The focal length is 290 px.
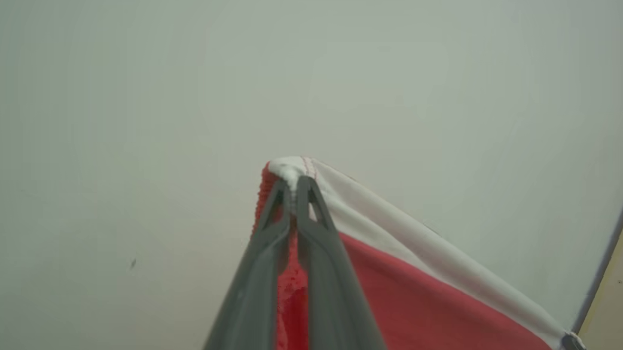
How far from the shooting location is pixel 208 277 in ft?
1.019

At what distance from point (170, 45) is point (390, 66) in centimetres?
24.9

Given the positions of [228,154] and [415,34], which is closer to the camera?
[228,154]

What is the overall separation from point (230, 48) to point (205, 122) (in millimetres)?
81

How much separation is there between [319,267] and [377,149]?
0.333m

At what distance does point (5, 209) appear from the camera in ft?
0.676

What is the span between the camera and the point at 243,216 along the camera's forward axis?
326mm

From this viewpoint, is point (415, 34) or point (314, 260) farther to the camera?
point (415, 34)

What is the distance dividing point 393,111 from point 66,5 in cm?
35.0

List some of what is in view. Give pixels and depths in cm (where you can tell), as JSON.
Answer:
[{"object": "garment", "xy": [414, 309]}, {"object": "pale wall", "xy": [145, 101], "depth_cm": 26.0}]

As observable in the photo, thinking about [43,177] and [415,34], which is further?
[415,34]

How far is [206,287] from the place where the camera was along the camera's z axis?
1.018 feet

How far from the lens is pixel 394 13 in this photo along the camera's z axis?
1.167 feet

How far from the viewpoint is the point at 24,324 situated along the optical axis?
21.8cm

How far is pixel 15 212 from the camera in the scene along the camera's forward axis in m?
0.210

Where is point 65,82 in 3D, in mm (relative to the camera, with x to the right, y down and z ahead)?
(-206, -78, 223)

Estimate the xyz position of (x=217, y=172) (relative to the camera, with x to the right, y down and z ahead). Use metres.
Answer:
(-0.101, -0.003, 0.305)

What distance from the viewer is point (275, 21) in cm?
30.9
